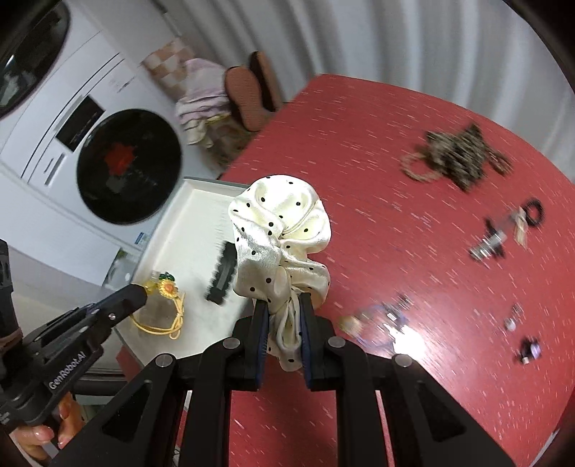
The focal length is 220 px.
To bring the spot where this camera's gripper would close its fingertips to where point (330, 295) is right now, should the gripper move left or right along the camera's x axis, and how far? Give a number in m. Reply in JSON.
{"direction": "right", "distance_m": 0.051}

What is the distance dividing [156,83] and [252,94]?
0.523 m

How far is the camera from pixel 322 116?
34.1cm

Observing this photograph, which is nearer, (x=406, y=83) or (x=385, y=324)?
(x=385, y=324)

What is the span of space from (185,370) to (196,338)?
0.723 ft

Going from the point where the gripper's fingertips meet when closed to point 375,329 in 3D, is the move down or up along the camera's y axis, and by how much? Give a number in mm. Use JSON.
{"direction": "down", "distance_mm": 49}

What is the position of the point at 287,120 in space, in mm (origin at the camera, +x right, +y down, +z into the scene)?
(10, -233, 363)

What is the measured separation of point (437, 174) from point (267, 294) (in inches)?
10.85

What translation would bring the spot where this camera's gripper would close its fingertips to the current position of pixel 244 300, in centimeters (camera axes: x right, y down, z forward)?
(-4.5, 2.8, 12.6)

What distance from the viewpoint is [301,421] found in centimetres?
18.3

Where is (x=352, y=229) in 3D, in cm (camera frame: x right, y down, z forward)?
(8.2, -1.9, 24.9)

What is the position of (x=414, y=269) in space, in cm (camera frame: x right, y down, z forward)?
(14.3, 2.5, 20.8)

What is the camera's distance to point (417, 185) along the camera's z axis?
24.0 centimetres

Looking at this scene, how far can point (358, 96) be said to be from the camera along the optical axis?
0.340 m

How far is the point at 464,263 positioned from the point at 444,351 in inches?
3.99

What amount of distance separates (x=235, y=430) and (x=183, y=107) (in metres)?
0.842

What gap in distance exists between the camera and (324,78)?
39.8cm

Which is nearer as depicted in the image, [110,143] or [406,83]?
[406,83]

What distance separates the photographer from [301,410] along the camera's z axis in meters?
0.189

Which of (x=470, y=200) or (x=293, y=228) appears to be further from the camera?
(x=470, y=200)

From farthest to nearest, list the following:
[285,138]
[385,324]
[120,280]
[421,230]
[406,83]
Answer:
[120,280]
[406,83]
[285,138]
[421,230]
[385,324]

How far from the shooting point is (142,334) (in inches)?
11.31

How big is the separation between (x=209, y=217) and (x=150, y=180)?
27.83 inches

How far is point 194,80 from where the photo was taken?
53.9 centimetres

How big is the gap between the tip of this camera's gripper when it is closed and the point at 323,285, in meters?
0.027

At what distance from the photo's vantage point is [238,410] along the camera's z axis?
8.16 inches

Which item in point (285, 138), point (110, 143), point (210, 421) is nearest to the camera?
point (210, 421)
